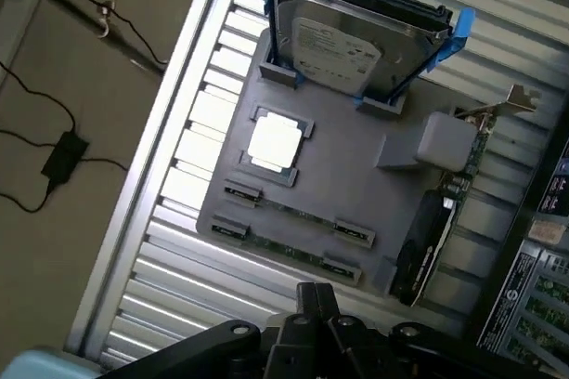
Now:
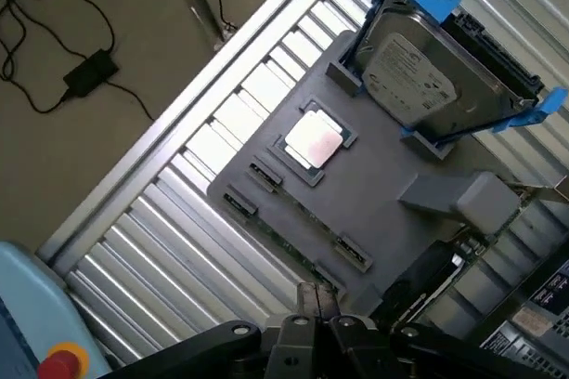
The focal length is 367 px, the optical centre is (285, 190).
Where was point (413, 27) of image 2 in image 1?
[309, 6]
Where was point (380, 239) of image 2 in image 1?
[374, 210]
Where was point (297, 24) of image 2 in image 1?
[218, 41]
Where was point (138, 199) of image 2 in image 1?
[137, 261]
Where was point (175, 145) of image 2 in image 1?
[152, 197]
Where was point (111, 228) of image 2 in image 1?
[123, 297]
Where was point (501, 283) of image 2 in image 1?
[506, 205]
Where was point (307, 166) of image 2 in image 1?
[279, 169]
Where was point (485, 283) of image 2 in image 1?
[491, 211]
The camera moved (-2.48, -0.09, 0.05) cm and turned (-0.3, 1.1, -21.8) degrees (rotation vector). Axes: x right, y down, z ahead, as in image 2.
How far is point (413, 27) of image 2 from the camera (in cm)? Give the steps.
In image 1: (309, 6)
Lens distortion: small
With the camera's turn undone = (309, 6) rotated by (0.3, -1.1, 21.8) degrees = (369, 25)
Parallax in x = 369 − 413 = -44 px
Pixels from centre = 369 − 285 = 84 px
Depth = (focal length × move right − pixels from centre × move ahead) ÷ parallax = (367 × (-2.48) − 84 × 0.05) ÷ (-44) = (-910.16 − 4.2) ÷ (-44) = -914.36 ÷ (-44) = 20.8 cm
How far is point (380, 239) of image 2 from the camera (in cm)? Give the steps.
In image 1: (374, 210)
Lens distortion: small
With the camera's turn undone = (374, 210) rotated by (0.3, -1.1, 21.8) degrees = (353, 238)
Parallax in x = 353 − 380 = -27 px
Pixels from centre = 353 − 285 = 68 px
Depth = (focal length × move right − pixels from centre × move ahead) ÷ parallax = (367 × (-2.48) − 68 × 0.05) ÷ (-27) = (-910.16 − 3.4) ÷ (-27) = -913.56 ÷ (-27) = 33.8 cm
